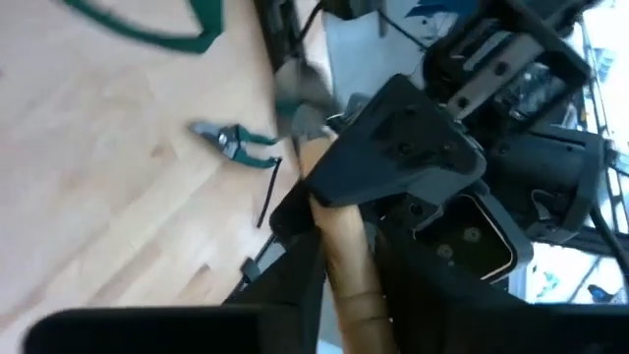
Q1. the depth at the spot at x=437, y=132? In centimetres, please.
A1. 13 centimetres.

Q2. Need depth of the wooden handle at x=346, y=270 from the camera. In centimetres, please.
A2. 9 centimetres.

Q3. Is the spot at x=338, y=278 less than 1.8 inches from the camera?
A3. Nope.

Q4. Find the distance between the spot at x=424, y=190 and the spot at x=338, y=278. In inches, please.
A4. 2 inches.

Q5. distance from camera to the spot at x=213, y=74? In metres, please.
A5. 0.38 metres.

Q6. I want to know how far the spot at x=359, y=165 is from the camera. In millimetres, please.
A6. 113 millimetres.

